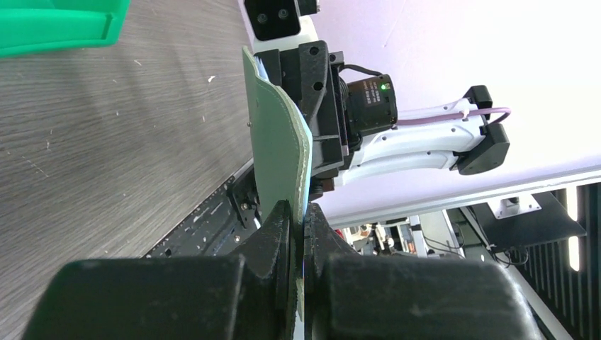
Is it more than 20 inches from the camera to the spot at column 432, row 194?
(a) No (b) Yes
b
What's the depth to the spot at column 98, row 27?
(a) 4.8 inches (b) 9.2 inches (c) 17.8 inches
b
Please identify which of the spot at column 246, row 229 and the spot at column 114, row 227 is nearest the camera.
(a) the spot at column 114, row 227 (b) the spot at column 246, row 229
a
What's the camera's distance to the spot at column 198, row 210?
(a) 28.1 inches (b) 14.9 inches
b
